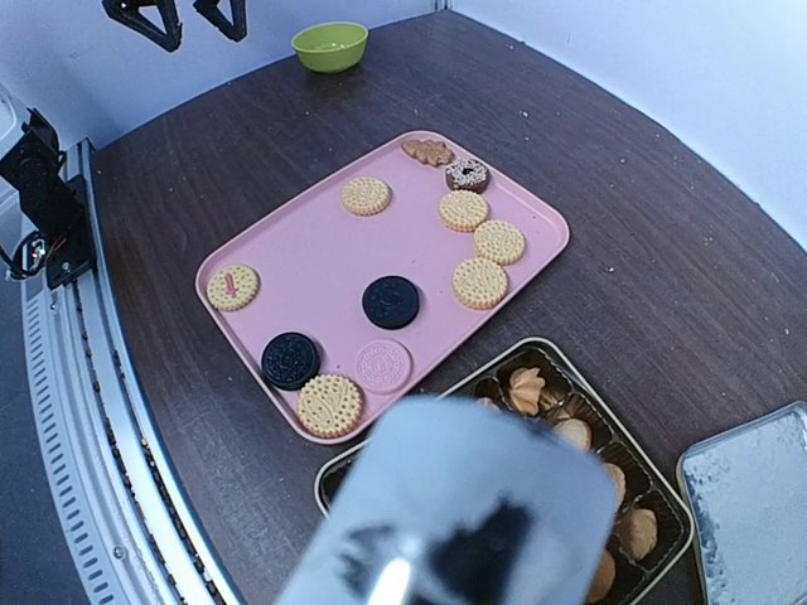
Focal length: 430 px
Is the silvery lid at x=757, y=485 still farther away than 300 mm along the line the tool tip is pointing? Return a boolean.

False

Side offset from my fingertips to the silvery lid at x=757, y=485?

Right: 294 mm.

